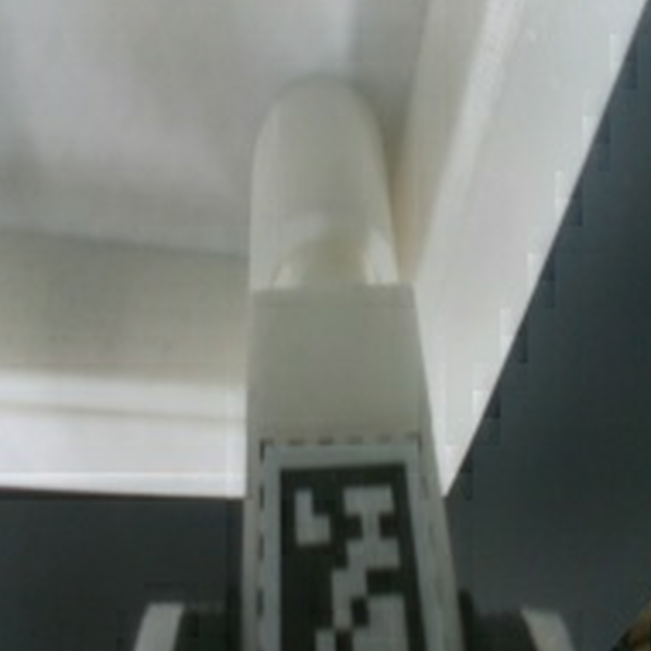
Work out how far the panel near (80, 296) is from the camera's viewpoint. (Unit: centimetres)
Around 13.1 cm
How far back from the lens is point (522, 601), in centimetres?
Around 27.1 cm
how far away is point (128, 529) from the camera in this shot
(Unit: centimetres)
Around 21.5 cm
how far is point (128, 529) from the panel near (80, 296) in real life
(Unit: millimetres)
Around 100 mm
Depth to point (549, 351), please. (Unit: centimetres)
Around 18.1 cm
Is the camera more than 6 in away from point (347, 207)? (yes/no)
No
